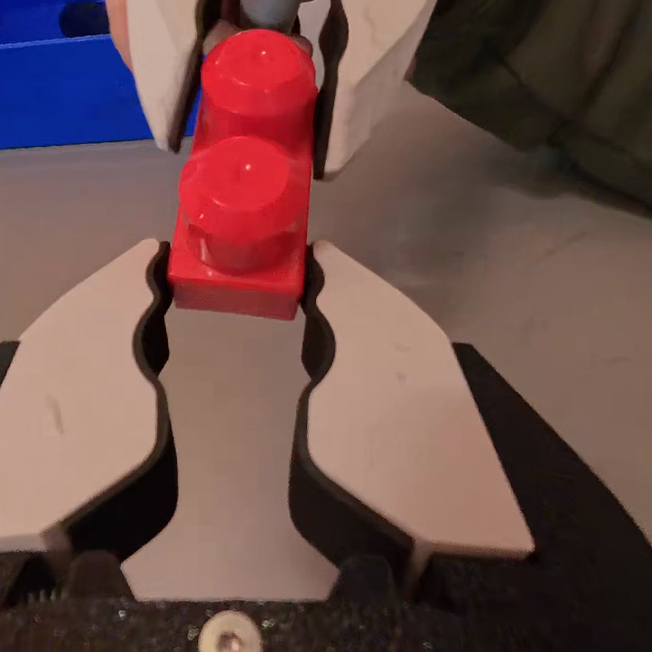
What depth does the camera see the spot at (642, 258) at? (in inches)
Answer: Around 13.5 in
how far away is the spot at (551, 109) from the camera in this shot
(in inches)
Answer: Around 11.2 in
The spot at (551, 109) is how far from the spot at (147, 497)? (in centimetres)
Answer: Around 28.9 cm
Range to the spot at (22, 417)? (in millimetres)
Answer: Around 71 mm
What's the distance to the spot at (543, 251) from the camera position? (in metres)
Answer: Around 0.346 m
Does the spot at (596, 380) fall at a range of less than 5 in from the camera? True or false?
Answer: False
